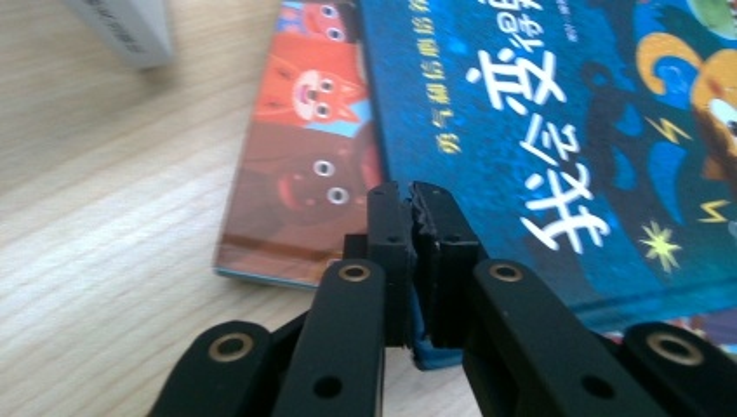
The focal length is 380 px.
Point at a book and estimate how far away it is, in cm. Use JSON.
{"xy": [308, 172], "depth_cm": 11.8}
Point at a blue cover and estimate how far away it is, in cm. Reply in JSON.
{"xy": [553, 103], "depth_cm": 13.8}
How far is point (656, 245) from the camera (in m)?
0.126
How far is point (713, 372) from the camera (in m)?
0.052
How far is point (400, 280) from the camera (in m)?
0.077
